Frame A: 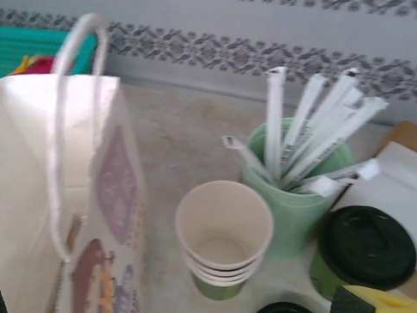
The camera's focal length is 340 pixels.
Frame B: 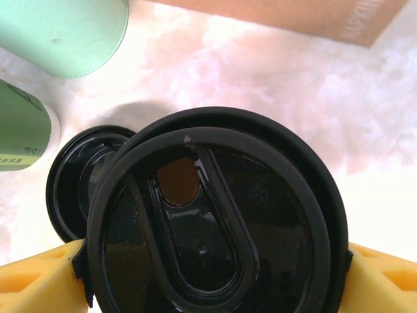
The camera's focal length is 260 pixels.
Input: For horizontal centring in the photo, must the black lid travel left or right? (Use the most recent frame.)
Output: right
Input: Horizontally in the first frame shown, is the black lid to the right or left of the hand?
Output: right
